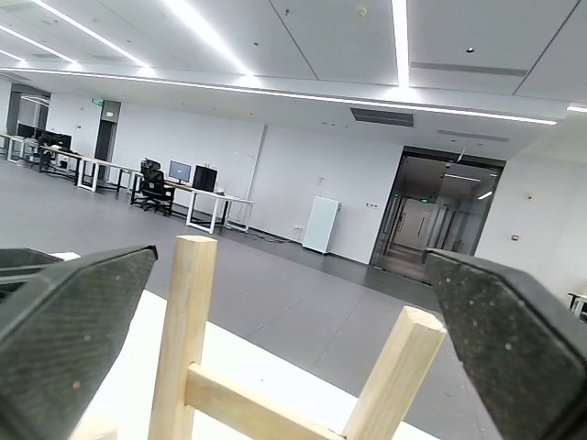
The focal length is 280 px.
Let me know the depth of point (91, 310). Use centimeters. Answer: Looks like 6 centimeters.
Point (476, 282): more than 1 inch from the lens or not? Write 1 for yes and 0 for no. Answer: 1
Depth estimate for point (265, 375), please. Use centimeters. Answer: Roughly 43 centimeters.
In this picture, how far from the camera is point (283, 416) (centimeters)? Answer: 17 centimeters.
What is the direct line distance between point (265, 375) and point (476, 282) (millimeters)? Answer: 426 millimeters
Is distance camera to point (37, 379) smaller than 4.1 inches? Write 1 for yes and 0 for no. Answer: 1
